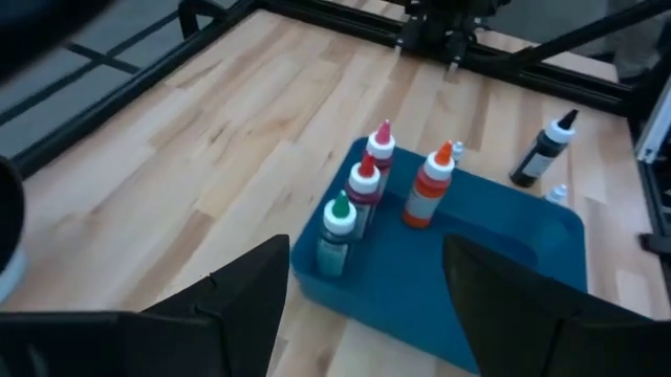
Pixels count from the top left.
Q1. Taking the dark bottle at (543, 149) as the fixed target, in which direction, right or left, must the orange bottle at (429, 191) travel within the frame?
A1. right

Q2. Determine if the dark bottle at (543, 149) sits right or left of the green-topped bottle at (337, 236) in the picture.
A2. right

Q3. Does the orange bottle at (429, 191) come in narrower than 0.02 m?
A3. nope

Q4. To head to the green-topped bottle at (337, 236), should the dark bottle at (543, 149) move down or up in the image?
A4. down

